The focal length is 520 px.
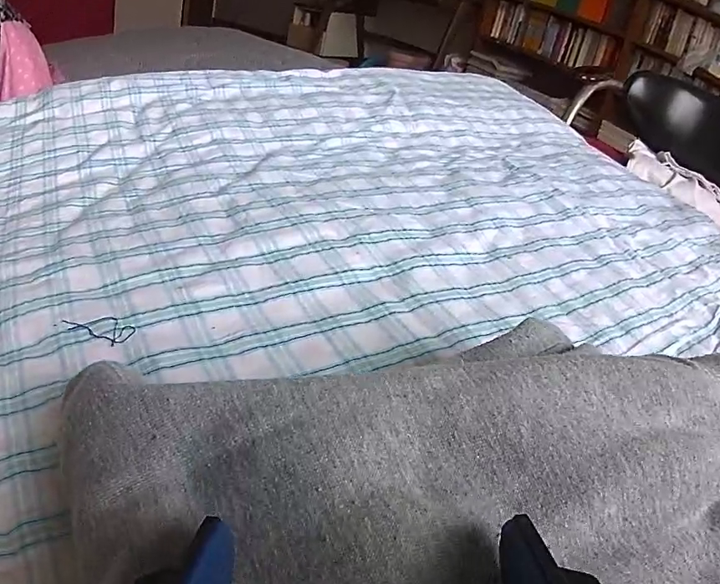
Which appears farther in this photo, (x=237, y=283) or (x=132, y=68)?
(x=132, y=68)

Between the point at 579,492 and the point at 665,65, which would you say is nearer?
the point at 579,492

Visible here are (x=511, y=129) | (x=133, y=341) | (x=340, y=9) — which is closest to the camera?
(x=133, y=341)

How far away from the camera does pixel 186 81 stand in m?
0.558

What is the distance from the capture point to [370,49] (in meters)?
3.277

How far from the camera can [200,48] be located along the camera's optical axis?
182.3 cm

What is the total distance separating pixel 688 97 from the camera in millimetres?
996

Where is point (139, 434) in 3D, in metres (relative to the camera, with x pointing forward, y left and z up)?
(0.131, 0.062, -0.038)

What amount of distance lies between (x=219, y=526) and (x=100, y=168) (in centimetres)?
40.2

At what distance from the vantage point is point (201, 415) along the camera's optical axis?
0.137 meters

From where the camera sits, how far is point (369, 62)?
3.196 m

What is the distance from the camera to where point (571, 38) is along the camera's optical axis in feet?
6.801

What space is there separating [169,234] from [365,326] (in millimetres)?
149

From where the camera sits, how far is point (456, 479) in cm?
12.4

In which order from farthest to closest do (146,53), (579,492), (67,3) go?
(67,3) > (146,53) > (579,492)

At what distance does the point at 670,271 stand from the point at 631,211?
0.125 m

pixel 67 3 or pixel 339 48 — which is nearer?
pixel 67 3

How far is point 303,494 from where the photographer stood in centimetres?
11.9

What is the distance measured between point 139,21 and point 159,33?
125.5 cm

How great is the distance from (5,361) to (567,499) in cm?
25.0

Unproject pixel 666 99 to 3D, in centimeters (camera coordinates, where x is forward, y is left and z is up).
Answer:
(101.8, -71.8, 50.1)

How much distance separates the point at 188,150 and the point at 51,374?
295mm

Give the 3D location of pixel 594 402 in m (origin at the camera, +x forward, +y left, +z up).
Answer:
(0.144, -0.073, -0.032)
